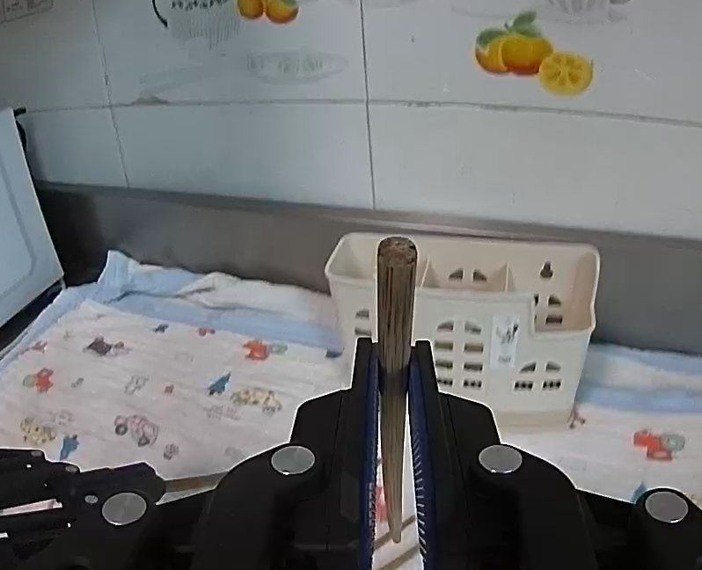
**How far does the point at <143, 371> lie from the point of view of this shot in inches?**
Its depth is about 20.6 inches.

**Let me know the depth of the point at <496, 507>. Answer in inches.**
Estimated at 3.0 inches.

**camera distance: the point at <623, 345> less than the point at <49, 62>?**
Yes

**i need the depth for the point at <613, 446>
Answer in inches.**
The depth is 15.4 inches.

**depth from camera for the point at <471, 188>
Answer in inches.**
Looks like 19.1 inches.

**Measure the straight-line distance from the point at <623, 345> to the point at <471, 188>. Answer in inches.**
Just about 8.5 inches.

